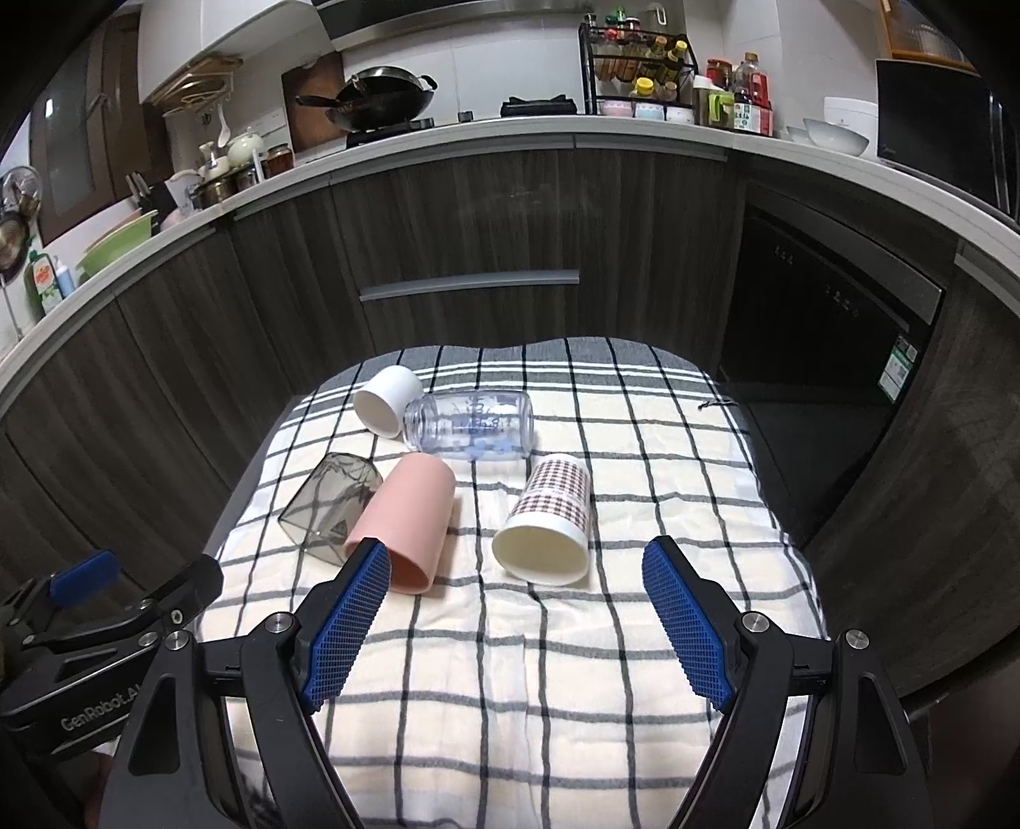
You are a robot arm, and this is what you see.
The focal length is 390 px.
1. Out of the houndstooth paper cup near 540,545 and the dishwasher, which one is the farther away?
the dishwasher
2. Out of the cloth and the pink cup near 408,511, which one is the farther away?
the pink cup
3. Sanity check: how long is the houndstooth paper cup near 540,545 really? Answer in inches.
4.0 inches
